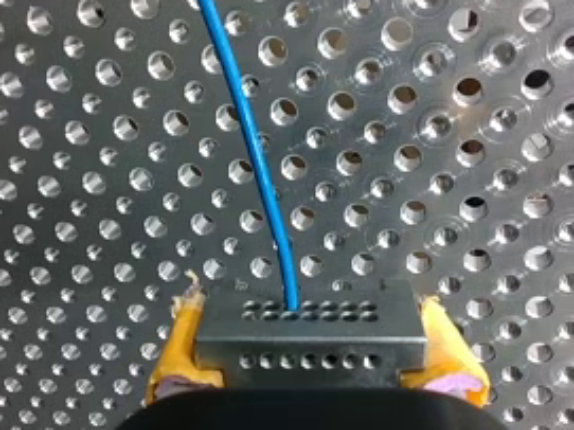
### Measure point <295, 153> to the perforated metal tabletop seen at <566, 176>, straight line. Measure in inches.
3.5

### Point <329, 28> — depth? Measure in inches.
7.9

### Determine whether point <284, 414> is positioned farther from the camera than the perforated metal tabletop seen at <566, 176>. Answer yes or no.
no

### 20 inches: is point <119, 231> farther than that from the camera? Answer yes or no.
no

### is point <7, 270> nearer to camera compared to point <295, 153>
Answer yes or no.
no

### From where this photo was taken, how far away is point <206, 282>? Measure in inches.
10.1

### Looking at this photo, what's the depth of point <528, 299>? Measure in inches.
8.9

